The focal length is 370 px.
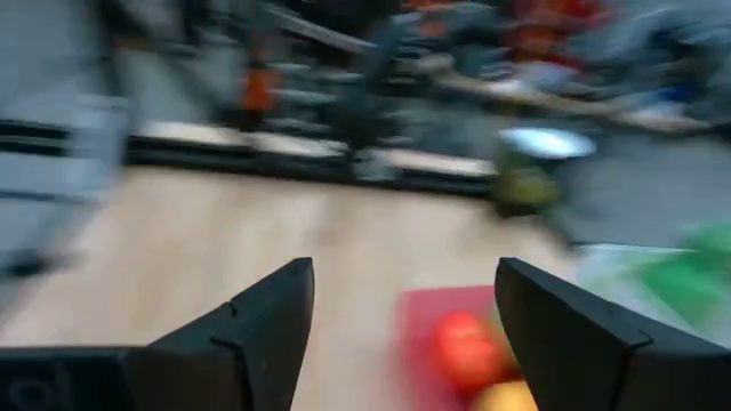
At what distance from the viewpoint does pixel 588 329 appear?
0.214 feet

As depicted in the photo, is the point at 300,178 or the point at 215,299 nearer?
the point at 215,299

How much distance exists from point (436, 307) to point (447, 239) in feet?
0.813

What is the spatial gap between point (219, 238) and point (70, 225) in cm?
16.6

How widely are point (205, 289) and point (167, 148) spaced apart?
0.986ft

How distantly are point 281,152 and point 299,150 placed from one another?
1.33 inches

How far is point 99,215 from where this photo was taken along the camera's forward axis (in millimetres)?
450

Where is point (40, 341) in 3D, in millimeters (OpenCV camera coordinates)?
(-280, 116, 309)

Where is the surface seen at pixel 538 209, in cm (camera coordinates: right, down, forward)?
(31.0, 0.7, 67.2)

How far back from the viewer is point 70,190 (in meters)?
0.477

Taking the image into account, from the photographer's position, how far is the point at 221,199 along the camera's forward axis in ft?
1.757

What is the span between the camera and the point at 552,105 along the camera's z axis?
2.366 meters

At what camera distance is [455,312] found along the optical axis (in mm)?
354

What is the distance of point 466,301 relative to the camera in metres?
0.369

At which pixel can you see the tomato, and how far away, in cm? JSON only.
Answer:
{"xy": [464, 344], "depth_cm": 32.4}

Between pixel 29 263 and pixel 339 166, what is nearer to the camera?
pixel 29 263

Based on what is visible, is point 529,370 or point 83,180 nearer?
point 529,370

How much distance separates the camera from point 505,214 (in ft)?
2.249
